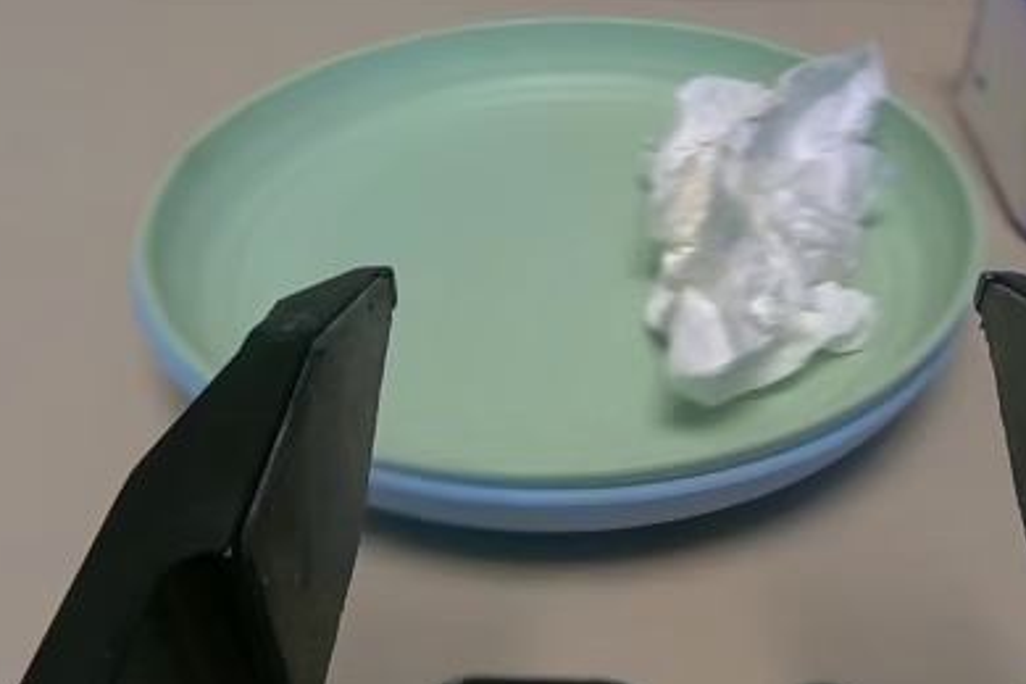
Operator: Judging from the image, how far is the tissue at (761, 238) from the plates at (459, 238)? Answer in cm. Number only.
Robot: 8.9
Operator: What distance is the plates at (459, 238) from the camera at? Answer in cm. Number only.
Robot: 25.6
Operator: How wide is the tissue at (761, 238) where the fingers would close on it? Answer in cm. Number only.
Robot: 4.7
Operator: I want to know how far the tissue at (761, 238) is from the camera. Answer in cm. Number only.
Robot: 19.5
